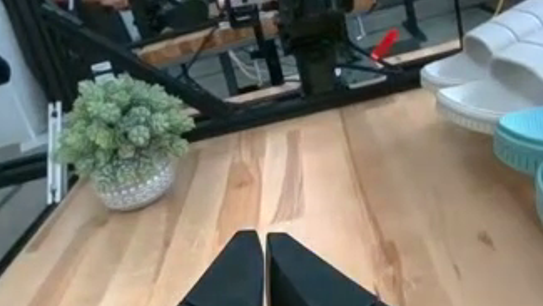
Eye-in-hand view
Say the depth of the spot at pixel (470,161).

20.5 in

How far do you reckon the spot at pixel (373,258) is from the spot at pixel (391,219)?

2.1 in

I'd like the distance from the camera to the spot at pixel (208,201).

22.9 in

